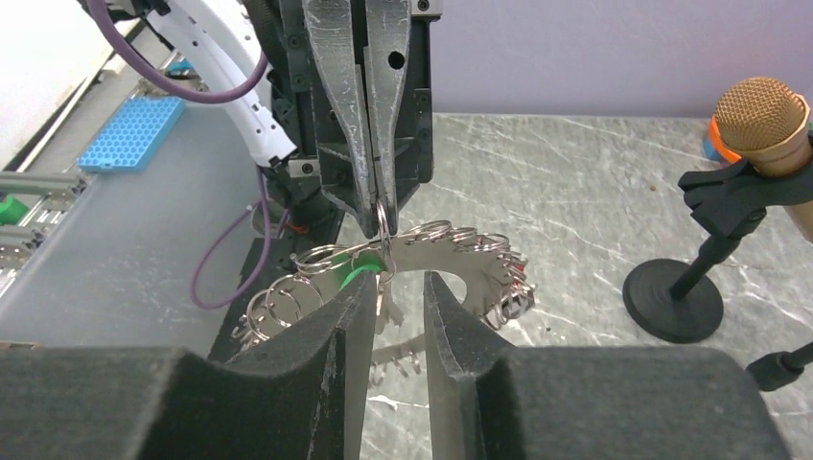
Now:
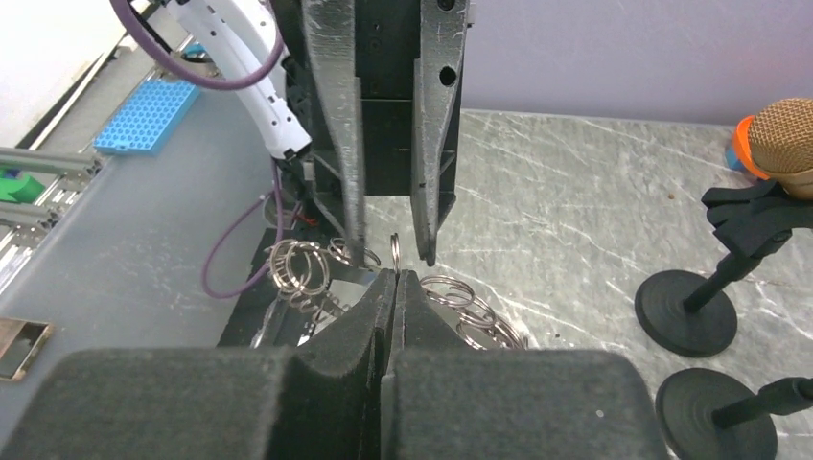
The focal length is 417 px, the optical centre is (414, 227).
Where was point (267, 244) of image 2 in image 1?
[256, 254]
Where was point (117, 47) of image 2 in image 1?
[101, 71]
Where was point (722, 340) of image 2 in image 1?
[709, 325]
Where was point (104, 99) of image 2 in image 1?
[90, 122]
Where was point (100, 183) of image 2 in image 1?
[85, 201]
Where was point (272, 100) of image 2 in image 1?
[256, 108]
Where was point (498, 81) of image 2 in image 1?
[478, 85]
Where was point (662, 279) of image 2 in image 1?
[647, 268]
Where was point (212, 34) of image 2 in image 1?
[194, 44]
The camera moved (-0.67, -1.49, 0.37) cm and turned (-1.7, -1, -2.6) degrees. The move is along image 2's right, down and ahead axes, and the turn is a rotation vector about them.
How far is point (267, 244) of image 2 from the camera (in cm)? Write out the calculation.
Same point in image 1: (256, 254)
Lens distortion: small
Corrected for the turn = (256, 254) rotated by (1.7, 1, 2.6) degrees = (264, 234)
Disparity in y = 234 - 244 = -10 px
Pixels from centre = 234 - 227 = 7 px
Depth = (focal length · move down - pixels from centre · move ahead) / disparity = (417 · (-1.49) - 7 · 0.37) / (-10) = (-621.33 - 2.59) / (-10) = -623.92 / (-10) = 62.4 cm
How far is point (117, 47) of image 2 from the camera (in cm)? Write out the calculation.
Same point in image 1: (101, 71)
Lens distortion: small
Corrected for the turn = (101, 71) rotated by (1.7, 1, 2.6) degrees = (116, 45)
Disparity in y = 45 - 47 = -2 px, too small to triangulate
Estimated depth ≈ 252.0 cm
